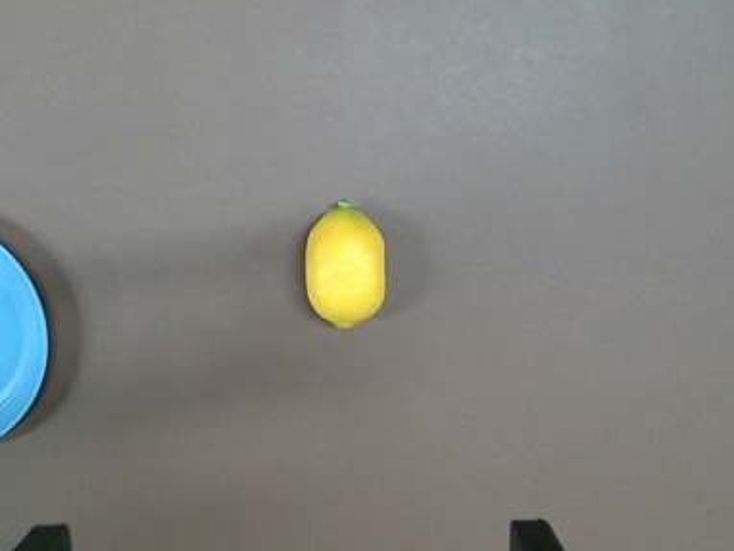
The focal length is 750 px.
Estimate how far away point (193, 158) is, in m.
0.57
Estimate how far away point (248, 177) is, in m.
0.57
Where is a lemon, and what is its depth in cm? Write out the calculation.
Position in the image: (344, 250)
Opposite edges: (345, 202), (345, 327)
Span in the image = 327 − 202 = 125 px
True span ≈ 9.1 cm
Distance = focal length × true span / span in the image = 750 × 9.1 / 125 = 54.6 cm
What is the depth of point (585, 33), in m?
0.55
